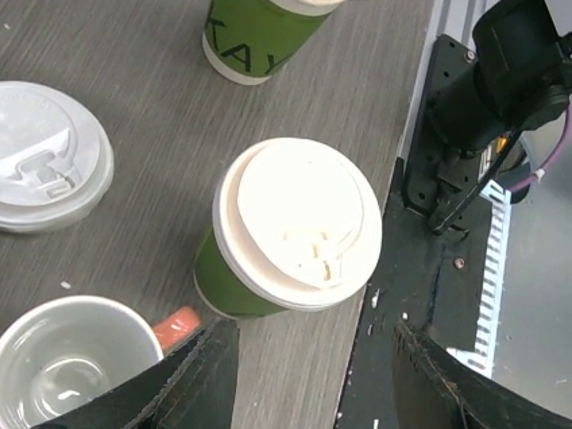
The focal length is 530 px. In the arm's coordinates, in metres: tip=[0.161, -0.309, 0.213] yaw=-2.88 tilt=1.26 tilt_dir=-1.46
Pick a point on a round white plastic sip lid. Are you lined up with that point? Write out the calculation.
Round white plastic sip lid: pixel (22, 158)
Going straight down, the gripper lands at: (175, 399)
Offset right in the image ~ -0.101 m
Offset up in the image ~ 0.120 m
Image right, in the arm's axes = (cos(yaw), sin(yaw)) = (cos(-2.88), sin(-2.88)) = (-0.966, -0.259)
Image up, in the arm's axes = (-sin(yaw), cos(yaw)) = (0.259, -0.966)
Move = offset right * image right + offset up * image up = -0.101 * (-0.966, -0.259) + 0.120 * (0.259, -0.966) = (0.129, -0.090) m
Target = tip + move = (0.161, -0.309) + (0.129, -0.090) = (0.290, -0.399) m
Length of the move = sqrt(0.129**2 + (-0.090)**2) = 0.157 m
Lined up (within 0.02 m)? 0.157 >= 0.02, so no
